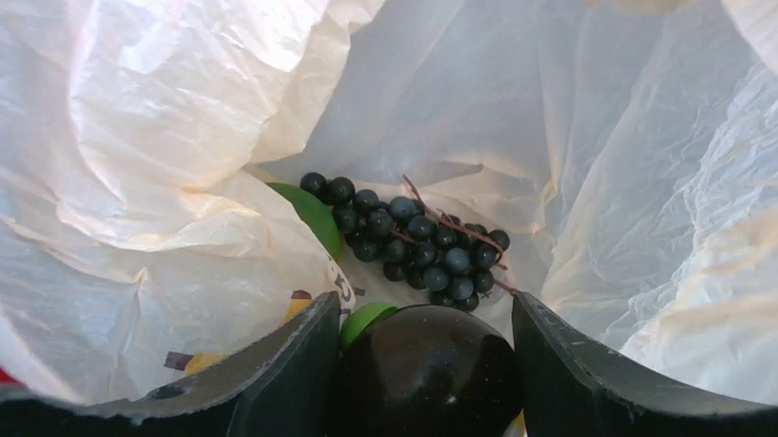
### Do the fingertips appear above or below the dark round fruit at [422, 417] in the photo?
above

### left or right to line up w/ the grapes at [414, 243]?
left

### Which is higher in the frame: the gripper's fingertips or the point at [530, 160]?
the point at [530, 160]

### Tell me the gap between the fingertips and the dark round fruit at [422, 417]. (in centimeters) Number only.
4.3

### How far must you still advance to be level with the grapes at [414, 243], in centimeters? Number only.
13.8

